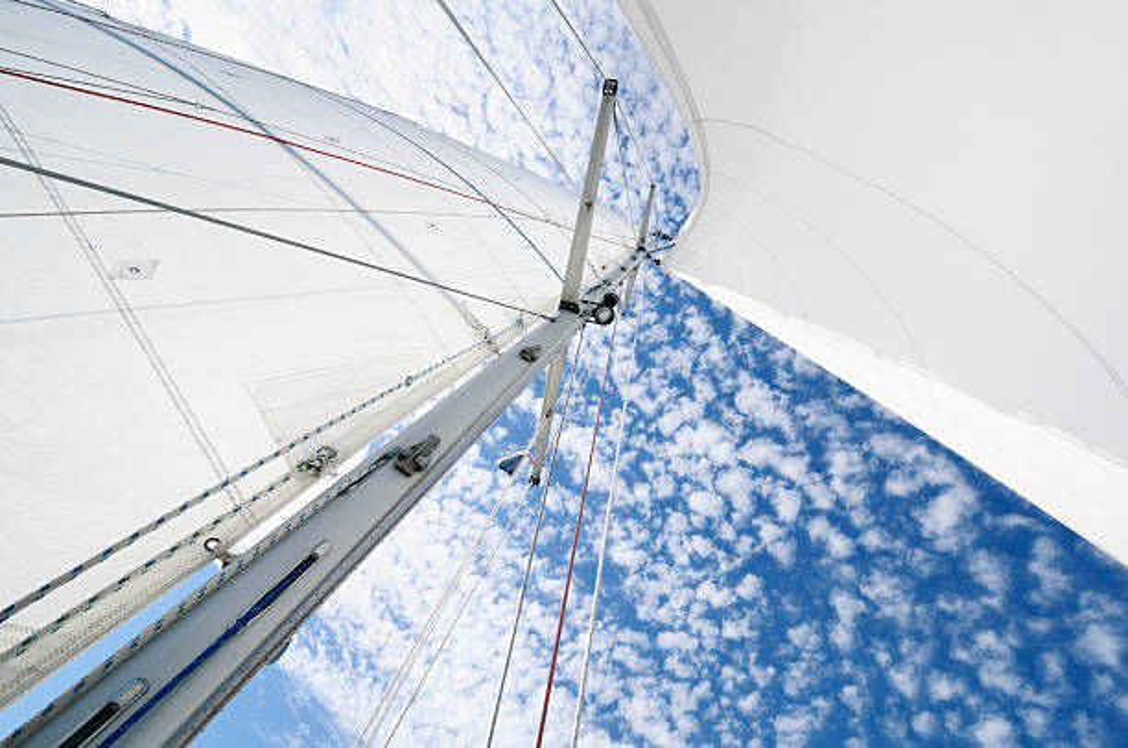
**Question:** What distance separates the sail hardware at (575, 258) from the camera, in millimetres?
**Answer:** Roughly 2535 millimetres from the viewpoint.

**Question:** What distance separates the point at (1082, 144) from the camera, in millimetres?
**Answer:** Roughly 1496 millimetres from the viewpoint.

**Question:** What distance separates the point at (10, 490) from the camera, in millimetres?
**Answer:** Roughly 1196 millimetres from the viewpoint.

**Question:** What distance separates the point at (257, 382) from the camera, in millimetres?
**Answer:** Roughly 1684 millimetres from the viewpoint.

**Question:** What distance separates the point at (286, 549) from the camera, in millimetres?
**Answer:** Roughly 1162 millimetres from the viewpoint.

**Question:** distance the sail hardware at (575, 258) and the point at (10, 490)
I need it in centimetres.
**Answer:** The distance is about 207.3 centimetres.

